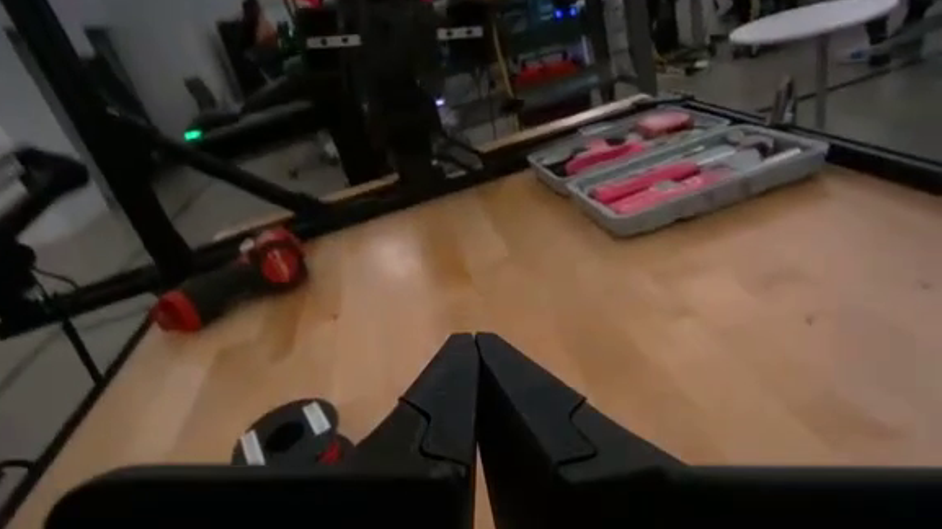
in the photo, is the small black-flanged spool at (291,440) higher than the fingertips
No.
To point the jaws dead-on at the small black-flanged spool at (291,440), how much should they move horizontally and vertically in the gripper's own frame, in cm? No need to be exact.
Left 9 centimeters, then down 16 centimeters.
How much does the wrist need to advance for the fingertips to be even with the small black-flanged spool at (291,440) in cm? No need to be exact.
17 centimeters.
